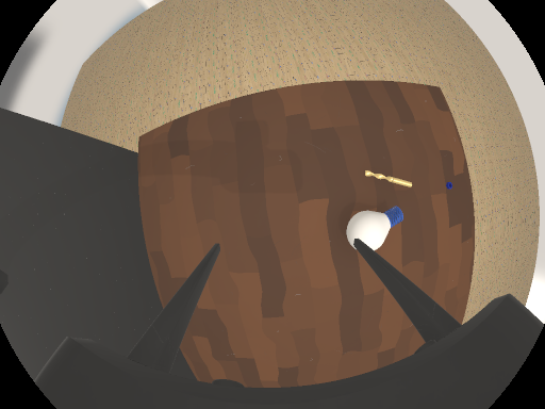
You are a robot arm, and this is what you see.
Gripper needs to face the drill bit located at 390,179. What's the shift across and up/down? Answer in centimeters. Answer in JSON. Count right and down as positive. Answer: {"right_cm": 18.3, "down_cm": -2.2}
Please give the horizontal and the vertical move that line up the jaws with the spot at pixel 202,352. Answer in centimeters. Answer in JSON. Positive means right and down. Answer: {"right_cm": -16.2, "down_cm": 34.3}
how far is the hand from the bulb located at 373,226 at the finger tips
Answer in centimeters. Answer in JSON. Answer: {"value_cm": 15.9}
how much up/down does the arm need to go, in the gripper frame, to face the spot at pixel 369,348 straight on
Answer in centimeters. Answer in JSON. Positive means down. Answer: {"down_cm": 29.7}
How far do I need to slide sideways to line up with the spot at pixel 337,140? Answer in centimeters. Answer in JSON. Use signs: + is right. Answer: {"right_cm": 9.9}
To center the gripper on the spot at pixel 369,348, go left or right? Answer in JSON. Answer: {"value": "right"}
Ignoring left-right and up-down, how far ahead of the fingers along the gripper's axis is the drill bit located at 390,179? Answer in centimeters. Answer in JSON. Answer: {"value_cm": 16.0}
